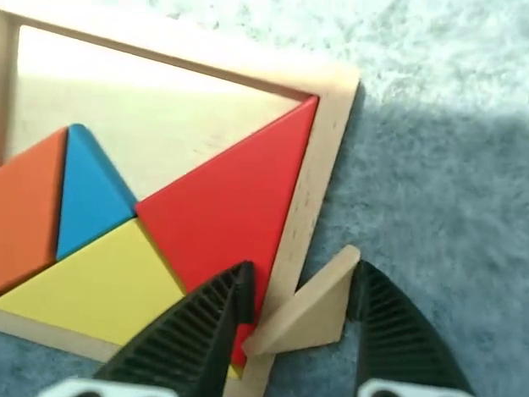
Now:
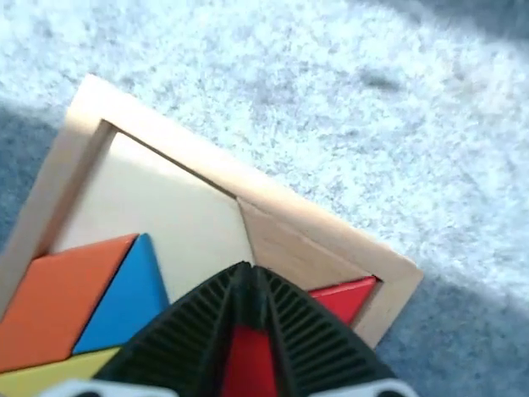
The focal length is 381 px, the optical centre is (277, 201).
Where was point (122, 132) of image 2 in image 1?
[25, 22]
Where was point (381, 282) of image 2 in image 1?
[318, 98]
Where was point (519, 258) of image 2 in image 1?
[456, 24]
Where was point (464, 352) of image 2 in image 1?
[428, 149]
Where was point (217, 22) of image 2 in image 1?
out of view
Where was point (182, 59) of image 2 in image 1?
out of view
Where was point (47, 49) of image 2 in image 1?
out of view
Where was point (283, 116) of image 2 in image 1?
out of view
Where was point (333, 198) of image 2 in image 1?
[243, 23]
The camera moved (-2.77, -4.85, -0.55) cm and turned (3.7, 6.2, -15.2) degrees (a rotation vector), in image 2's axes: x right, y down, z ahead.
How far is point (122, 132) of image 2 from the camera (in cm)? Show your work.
In image 1: (25, 22)
Lens distortion: small
With the camera's turn undone = (25, 22) rotated by (-3.7, -6.2, 15.2) degrees = (29, -28)
Disparity in y = -28 - 132 = -160 px
Pixels from centre = -28 - 201 = -229 px
Depth = (focal length · move down - pixels from centre · move ahead) / disparity = (381 · (-4.85) - (-229) · (-0.55)) / (-160) = (-1847.85 - 125.95) / (-160) = -1973.8 / (-160) = 12.3 cm
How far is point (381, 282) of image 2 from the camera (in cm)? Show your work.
In image 1: (318, 98)
Lens distortion: small
With the camera's turn undone = (318, 98) rotated by (-3.7, -6.2, 15.2) degrees = (299, 133)
Disparity in y = 133 - 282 = -149 px
Pixels from centre = 133 - 201 = -68 px
Depth = (focal length · move down - pixels from centre · move ahead) / disparity = (381 · (-4.85) - (-68) · (-0.55)) / (-149) = (-1847.85 - 37.4) / (-149) = -1885.25 / (-149) = 12.7 cm
